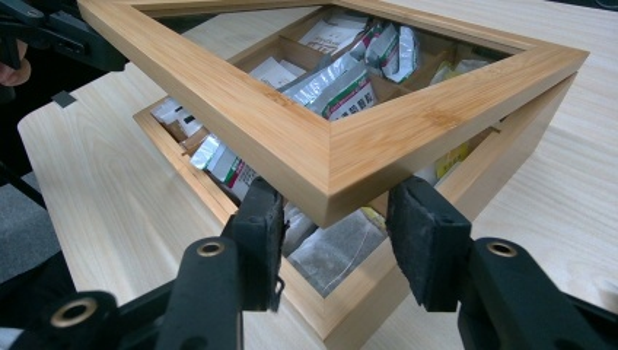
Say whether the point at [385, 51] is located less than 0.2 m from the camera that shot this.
no
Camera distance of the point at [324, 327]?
about 13.0 cm
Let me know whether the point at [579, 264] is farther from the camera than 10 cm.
yes
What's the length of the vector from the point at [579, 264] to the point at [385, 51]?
about 19.1 cm
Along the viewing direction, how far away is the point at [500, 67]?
about 17.2 cm
